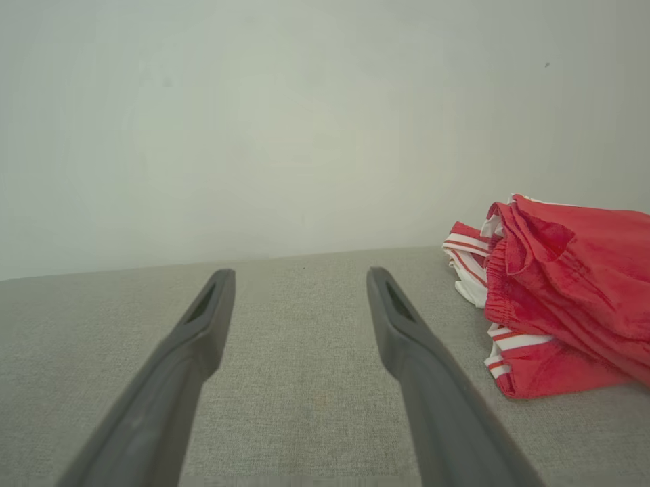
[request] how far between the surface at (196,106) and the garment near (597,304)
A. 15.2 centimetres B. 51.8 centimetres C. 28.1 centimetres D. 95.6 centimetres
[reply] B.
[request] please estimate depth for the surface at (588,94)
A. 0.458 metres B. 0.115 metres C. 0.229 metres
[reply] A.
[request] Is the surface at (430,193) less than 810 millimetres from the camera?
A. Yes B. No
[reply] A.
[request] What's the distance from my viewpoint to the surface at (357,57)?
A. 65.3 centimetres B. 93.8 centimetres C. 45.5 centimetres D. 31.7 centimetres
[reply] C.
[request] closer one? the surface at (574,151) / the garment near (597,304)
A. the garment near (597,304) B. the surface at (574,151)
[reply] A.
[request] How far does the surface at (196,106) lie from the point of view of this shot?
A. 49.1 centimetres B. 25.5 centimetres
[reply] A.
